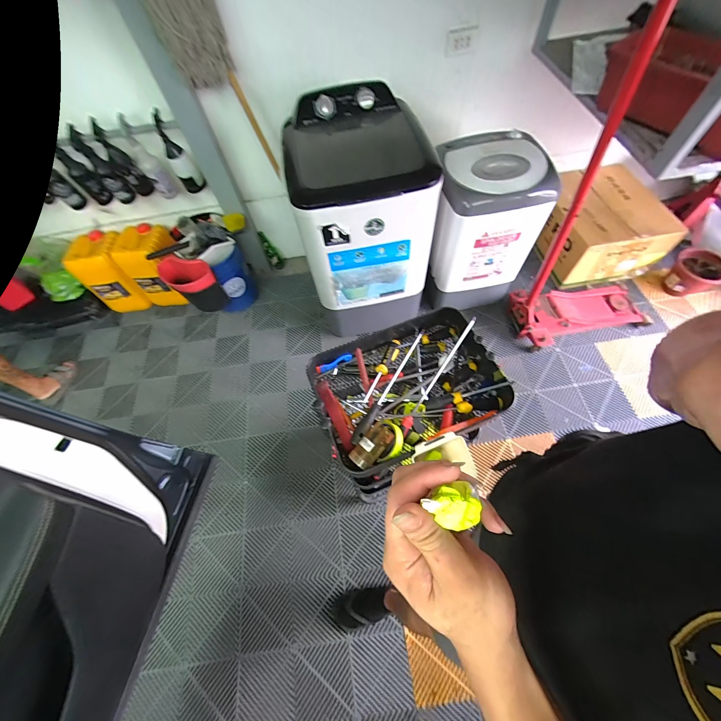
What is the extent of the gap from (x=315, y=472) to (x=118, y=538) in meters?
0.815

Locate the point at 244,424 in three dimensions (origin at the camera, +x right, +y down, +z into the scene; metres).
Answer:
(-0.560, 0.309, 1.490)

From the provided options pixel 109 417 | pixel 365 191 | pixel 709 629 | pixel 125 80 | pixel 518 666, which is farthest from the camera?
pixel 109 417

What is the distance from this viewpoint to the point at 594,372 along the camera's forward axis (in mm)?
1495

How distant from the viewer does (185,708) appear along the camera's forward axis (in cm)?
105.4

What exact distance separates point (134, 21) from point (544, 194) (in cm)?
143.4

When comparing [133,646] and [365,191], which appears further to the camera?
[365,191]

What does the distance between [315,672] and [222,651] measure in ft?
1.129

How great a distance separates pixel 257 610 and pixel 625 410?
174.6 cm

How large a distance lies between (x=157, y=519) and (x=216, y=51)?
145.3cm

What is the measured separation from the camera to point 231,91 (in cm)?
114.0

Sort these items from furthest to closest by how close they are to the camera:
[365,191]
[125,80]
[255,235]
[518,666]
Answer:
1. [255,235]
2. [125,80]
3. [365,191]
4. [518,666]

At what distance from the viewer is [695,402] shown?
14.9 cm

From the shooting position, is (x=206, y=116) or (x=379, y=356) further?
(x=206, y=116)

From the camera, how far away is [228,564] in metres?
1.232

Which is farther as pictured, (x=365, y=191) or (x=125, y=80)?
(x=125, y=80)

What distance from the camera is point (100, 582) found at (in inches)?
24.58

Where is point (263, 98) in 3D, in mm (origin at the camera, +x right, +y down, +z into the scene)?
(-434, -1175, 1388)

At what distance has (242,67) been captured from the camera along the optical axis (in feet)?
4.114

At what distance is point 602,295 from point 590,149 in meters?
0.788

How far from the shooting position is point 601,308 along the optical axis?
155.7 centimetres

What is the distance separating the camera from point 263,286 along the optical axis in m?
1.884

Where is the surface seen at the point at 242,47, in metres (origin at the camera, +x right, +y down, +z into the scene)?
(-0.453, -1.196, 1.183)
